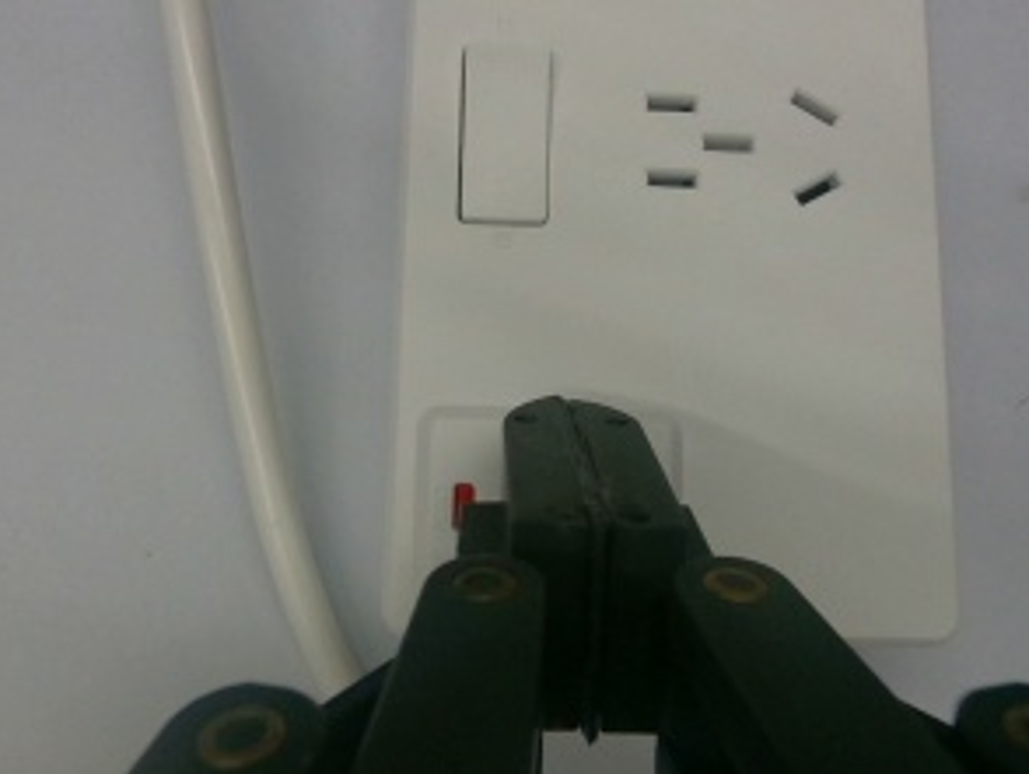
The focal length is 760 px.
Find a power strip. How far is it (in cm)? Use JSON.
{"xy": [673, 264], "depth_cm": 11.5}
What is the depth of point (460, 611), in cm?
6.8
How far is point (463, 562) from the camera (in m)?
0.075
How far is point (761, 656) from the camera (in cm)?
6.3
